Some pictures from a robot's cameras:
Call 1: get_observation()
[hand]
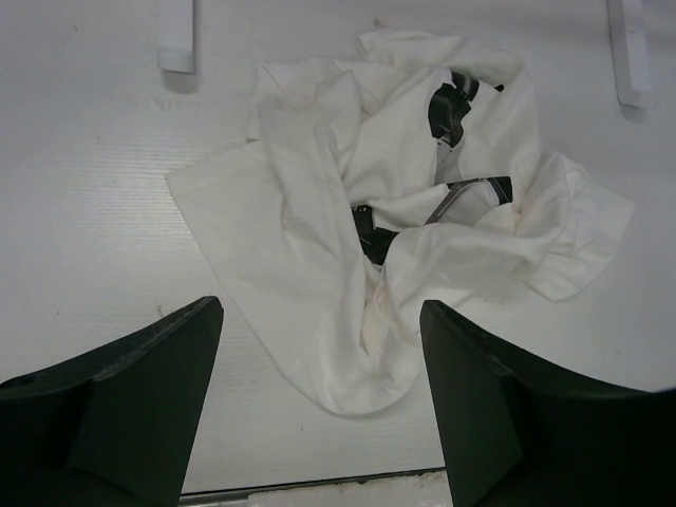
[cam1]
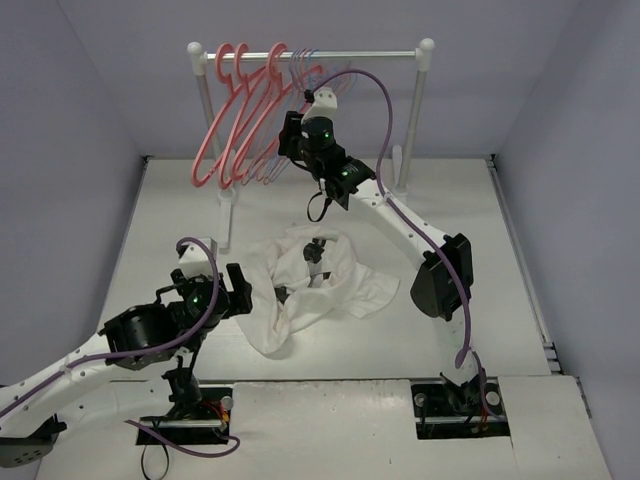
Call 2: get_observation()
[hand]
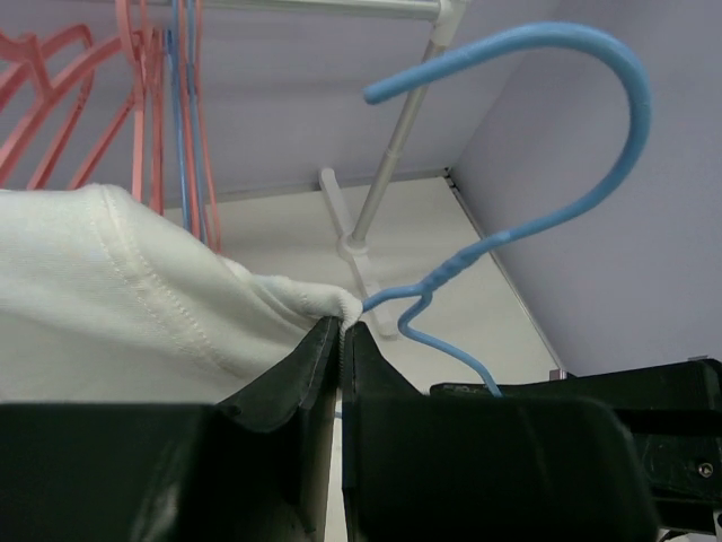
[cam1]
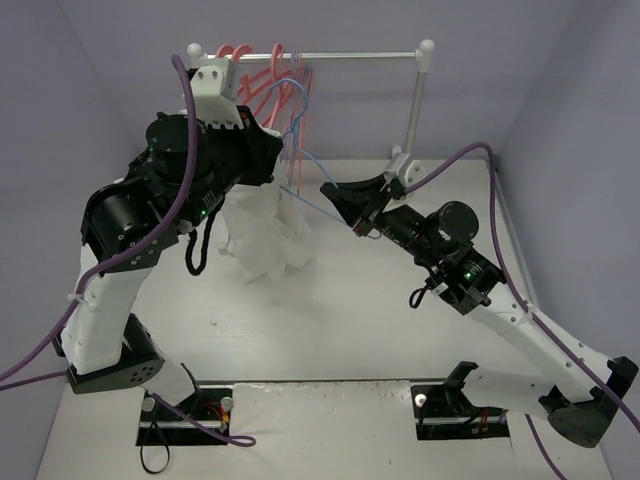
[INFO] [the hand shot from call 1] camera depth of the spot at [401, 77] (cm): 39
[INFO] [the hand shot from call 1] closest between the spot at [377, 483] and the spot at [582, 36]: spot at [377, 483]
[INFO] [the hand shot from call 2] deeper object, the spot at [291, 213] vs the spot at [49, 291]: spot at [291, 213]
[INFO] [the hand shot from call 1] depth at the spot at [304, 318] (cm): 36
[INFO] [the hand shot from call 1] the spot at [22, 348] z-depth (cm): 31
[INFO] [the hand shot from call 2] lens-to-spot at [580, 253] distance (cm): 81
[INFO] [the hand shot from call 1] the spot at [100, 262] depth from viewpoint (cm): 33
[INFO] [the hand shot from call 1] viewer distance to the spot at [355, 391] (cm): 35
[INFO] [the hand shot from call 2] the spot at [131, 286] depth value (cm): 17
